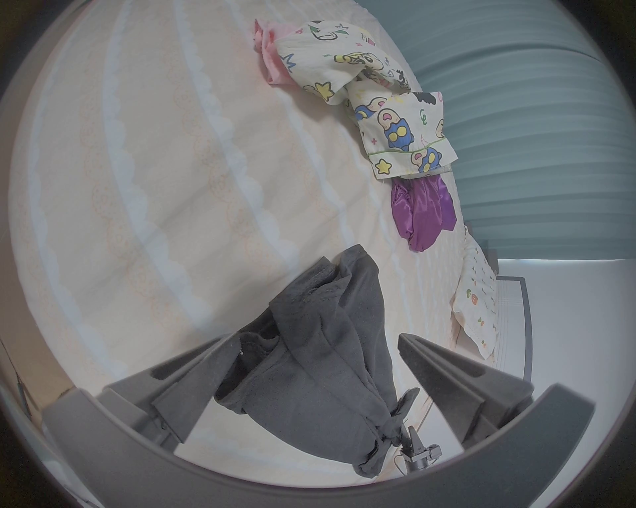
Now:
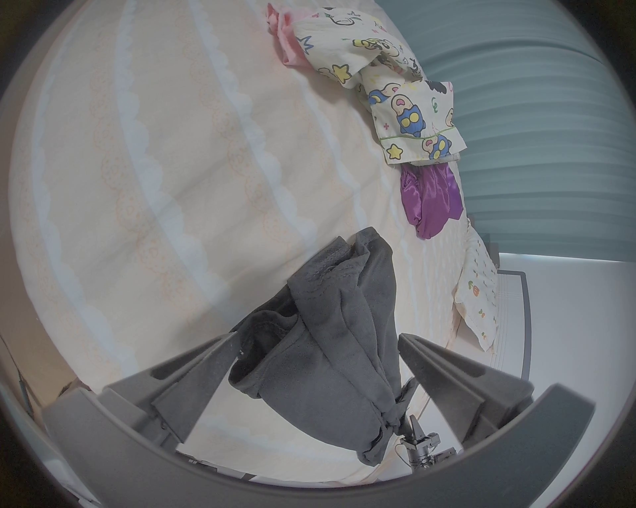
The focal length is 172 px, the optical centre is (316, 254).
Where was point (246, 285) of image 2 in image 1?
[230, 308]
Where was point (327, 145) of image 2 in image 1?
[311, 165]
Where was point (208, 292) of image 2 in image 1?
[193, 314]
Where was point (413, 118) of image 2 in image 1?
[401, 132]
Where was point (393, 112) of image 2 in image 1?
[379, 127]
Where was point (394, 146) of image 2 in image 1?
[382, 161]
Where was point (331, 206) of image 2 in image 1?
[315, 227]
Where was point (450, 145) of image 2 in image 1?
[441, 157]
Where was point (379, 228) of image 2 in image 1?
[367, 245]
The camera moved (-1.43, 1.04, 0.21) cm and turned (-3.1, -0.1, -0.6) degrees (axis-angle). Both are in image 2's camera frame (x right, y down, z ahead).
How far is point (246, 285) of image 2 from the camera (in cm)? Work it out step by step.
In image 1: (230, 308)
Lens distortion: too large to triangulate
Depth by eye ≈ 11.3 cm
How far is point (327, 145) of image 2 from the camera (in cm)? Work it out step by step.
In image 1: (311, 165)
Lens distortion: too large to triangulate
Depth by eye ≈ 15.2 cm
